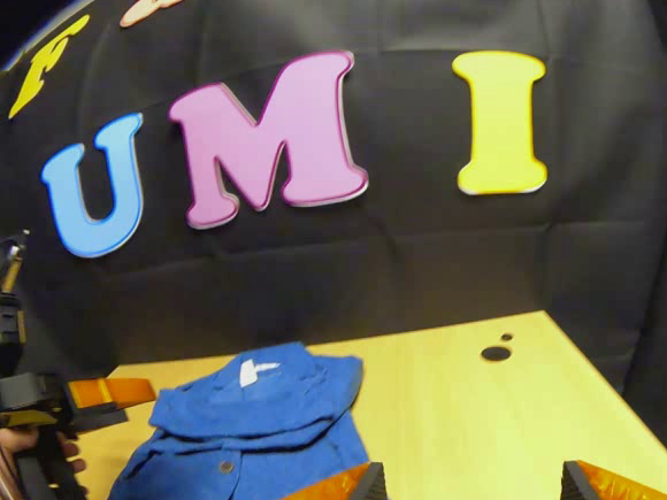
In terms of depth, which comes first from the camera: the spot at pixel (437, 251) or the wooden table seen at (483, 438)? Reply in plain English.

The wooden table seen at (483, 438) is closer to the camera.

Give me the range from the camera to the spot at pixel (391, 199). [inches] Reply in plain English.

The spot at pixel (391, 199) sits about 24.5 in away.

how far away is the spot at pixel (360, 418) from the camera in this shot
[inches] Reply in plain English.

Roughly 18.2 in from the viewpoint.

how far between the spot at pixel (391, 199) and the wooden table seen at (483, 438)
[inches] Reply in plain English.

Estimated: 17.6 in.

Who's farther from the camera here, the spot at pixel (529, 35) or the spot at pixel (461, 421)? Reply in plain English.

The spot at pixel (529, 35) is more distant.

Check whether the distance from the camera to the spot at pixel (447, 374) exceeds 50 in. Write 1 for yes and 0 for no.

0

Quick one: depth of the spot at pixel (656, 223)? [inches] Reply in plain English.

21.6 in from the camera.

